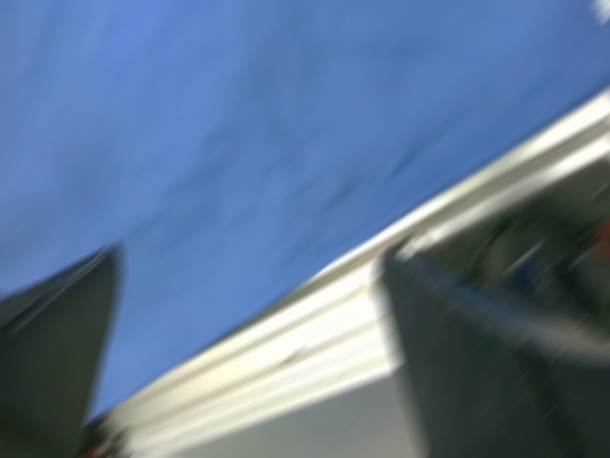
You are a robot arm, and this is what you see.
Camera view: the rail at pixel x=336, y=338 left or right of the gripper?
Right
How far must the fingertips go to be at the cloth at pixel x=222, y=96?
20.2 cm
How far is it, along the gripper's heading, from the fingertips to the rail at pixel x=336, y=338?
7.2 cm
